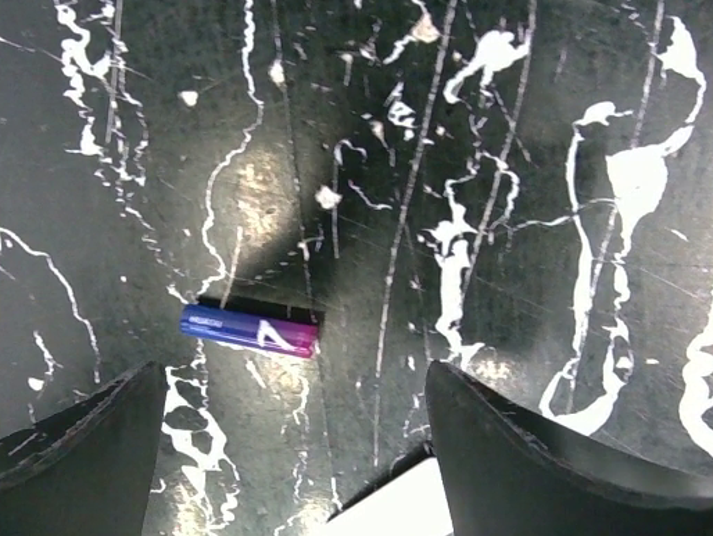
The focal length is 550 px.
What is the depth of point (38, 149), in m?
0.172
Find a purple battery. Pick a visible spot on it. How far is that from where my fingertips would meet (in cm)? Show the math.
Where the fingertips would meet: pixel (297, 379), depth ≈ 14.9 cm
Purple battery: pixel (204, 322), depth ≈ 17.0 cm
Forward = object depth − fingertip depth = 17.0 − 14.9 = 2.1 cm
Right of the fingertips ≈ -2.9 cm
Down from the fingertips ≈ -1.5 cm
Total distance = √(forward² + right² + down²) = √(2.1² + (-2.9)² + (-1.5)²) = 3.9 cm
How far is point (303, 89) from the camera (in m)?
0.147
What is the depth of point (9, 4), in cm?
15.7
